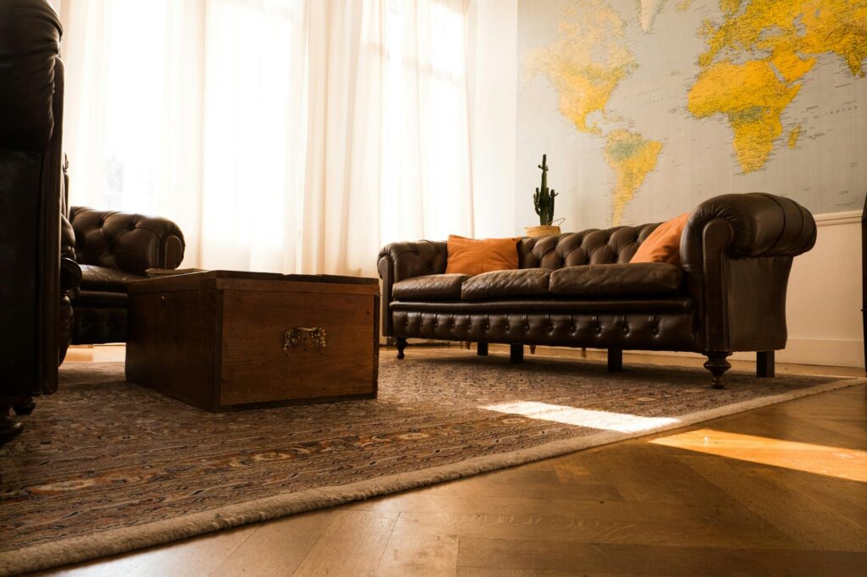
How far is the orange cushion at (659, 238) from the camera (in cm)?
268.4
